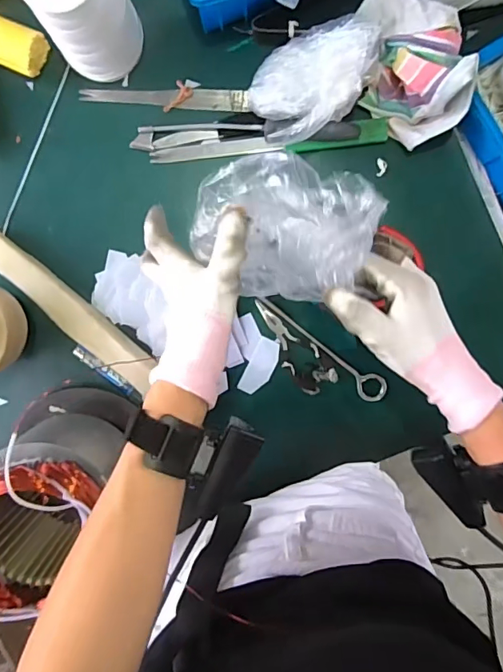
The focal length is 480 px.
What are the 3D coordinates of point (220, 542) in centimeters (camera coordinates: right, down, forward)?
(-2.9, 18.6, 44.3)

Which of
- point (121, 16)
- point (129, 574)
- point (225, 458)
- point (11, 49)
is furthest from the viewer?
point (11, 49)

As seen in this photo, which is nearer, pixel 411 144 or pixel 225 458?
pixel 225 458

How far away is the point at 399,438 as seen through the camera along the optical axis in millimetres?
564

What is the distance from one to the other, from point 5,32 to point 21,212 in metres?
0.20

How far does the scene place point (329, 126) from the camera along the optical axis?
50.7cm

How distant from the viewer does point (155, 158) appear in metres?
0.54

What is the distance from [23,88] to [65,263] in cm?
21.1

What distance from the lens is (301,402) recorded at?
57.4cm

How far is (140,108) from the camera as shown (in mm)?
538

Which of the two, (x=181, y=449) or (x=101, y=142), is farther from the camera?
(x=101, y=142)

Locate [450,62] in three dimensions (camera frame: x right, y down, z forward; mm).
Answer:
(188, -259, 444)

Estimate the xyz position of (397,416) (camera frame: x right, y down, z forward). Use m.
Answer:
(0.169, 0.093, 0.567)

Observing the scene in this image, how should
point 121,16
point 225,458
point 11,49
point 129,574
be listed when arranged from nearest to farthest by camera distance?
point 129,574 < point 225,458 < point 121,16 < point 11,49

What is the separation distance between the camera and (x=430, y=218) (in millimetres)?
559

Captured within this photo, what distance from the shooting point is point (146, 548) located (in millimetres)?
304

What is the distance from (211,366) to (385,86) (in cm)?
38.8

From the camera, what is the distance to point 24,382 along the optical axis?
581mm

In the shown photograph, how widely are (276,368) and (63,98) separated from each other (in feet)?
1.34

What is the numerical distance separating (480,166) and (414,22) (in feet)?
0.55

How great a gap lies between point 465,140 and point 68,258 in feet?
1.57

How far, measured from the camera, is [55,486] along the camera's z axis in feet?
1.36

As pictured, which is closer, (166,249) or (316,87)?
(166,249)
